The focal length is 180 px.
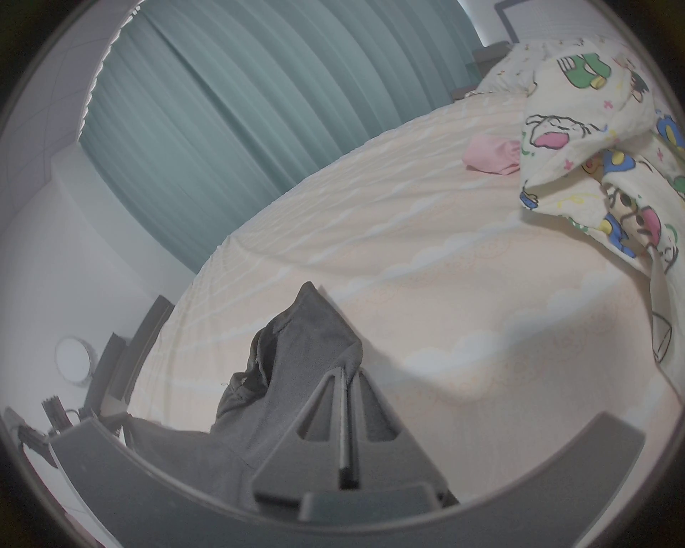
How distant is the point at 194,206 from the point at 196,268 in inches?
38.35

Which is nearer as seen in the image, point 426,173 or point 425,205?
point 425,205

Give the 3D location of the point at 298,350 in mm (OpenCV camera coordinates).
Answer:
(-34, 59, 138)

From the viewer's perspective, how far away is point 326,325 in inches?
5.39

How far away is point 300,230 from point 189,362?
0.321 metres

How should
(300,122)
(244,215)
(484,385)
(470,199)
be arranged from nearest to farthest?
(484,385), (470,199), (300,122), (244,215)

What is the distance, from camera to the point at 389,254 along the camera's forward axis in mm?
164

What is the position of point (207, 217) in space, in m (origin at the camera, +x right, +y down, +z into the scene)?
(-1.231, -0.526, 1.434)

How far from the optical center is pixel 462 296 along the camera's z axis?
0.334 ft

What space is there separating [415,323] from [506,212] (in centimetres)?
12.2

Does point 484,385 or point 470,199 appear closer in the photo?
point 484,385

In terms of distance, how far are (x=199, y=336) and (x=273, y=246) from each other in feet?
0.788

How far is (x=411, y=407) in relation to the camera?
0.259 feet

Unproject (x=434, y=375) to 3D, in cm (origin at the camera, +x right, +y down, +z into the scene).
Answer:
(4.9, 5.3, 8.3)

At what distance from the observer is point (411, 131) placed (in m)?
0.457

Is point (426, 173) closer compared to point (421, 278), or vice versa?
point (421, 278)

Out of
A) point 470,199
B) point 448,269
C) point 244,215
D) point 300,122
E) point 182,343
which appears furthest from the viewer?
point 244,215

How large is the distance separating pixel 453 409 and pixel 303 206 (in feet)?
1.624

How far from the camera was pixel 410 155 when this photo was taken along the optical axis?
31.2 centimetres

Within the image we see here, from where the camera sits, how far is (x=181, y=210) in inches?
53.28

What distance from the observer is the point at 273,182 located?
3.976ft

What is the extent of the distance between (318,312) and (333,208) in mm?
227

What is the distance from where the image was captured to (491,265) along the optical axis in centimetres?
10.1
